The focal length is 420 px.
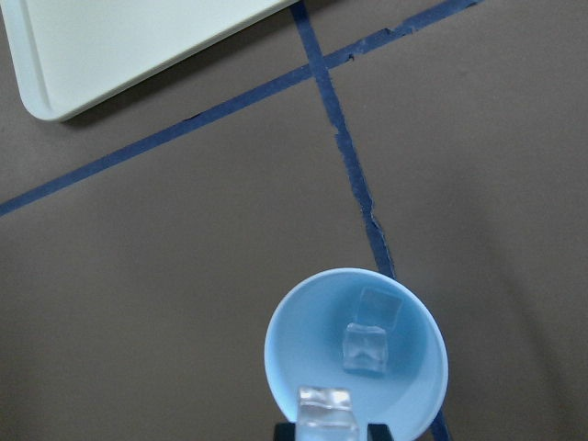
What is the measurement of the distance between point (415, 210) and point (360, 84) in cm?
8.7

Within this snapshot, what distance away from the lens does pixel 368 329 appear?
246 mm

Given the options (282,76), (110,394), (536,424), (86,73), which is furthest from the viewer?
(86,73)

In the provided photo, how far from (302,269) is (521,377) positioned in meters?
0.136

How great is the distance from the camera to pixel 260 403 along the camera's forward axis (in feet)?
0.896

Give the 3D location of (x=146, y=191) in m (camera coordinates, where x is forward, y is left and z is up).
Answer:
(0.308, 0.108, 0.020)

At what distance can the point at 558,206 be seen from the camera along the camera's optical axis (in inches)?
9.10

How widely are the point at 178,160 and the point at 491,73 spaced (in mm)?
209

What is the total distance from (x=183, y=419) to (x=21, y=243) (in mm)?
192

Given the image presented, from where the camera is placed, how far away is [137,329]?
0.996ft

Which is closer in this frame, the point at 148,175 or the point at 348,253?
the point at 348,253

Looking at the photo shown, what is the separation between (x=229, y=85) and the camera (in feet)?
0.964

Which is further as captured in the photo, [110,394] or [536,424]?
[110,394]

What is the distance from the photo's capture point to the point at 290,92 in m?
0.281

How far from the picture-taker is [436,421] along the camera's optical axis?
24.3 centimetres

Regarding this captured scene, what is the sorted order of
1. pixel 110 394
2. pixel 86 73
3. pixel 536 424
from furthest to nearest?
pixel 86 73, pixel 110 394, pixel 536 424

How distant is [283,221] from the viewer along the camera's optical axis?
277 millimetres

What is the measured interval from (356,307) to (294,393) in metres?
0.069

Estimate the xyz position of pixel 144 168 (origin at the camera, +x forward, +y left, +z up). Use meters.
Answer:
(0.310, 0.110, 0.037)

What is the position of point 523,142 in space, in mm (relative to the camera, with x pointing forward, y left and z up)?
(238, -128, 43)

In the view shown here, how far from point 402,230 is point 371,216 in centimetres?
2.0

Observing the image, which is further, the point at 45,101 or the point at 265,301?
the point at 45,101

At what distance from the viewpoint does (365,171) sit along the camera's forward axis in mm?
263
